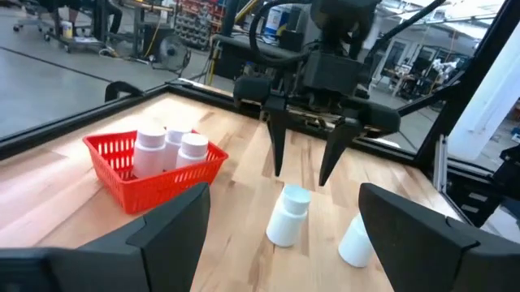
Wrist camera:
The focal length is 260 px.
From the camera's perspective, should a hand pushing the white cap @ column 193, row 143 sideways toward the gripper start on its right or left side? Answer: left
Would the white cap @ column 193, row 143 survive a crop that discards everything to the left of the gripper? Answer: no
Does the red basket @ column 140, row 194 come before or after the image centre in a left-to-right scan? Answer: before
